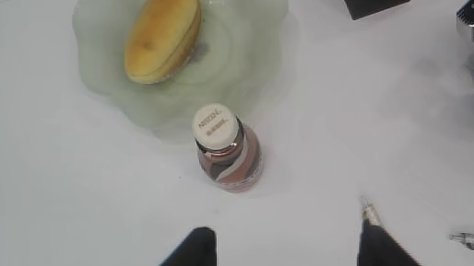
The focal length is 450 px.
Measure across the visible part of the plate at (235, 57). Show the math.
Actual size ≈ 21.2 cm
Edges: (78, 44), (285, 14)
Size in pixels = √((285 − 78)² + (44 − 14)²) = 209 px
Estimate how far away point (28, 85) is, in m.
0.506
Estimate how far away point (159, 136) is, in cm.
49.0
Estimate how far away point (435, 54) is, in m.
0.509
